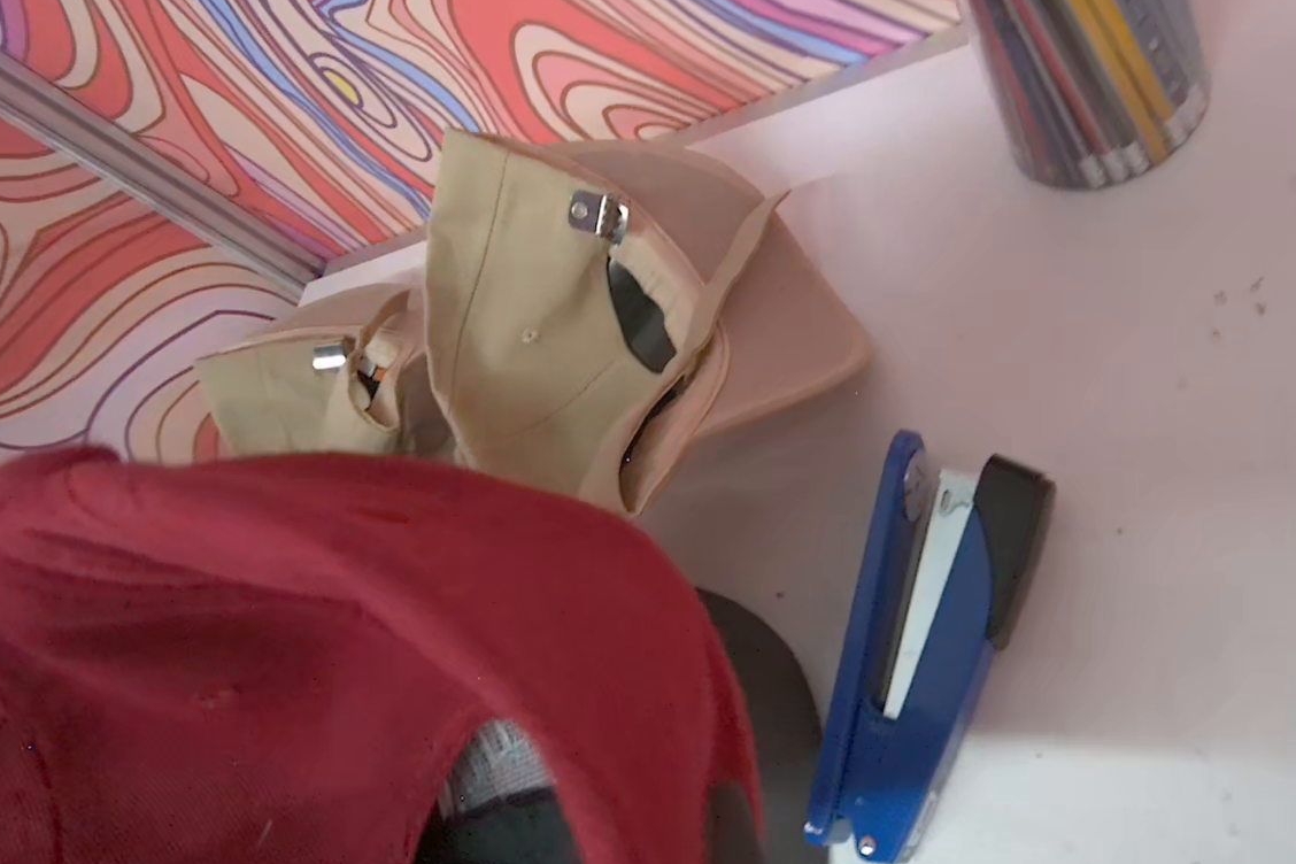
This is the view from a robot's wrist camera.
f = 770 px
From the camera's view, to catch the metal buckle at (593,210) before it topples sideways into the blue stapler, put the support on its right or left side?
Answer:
Right
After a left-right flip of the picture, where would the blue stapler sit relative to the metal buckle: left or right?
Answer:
Left
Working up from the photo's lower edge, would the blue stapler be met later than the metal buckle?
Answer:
No
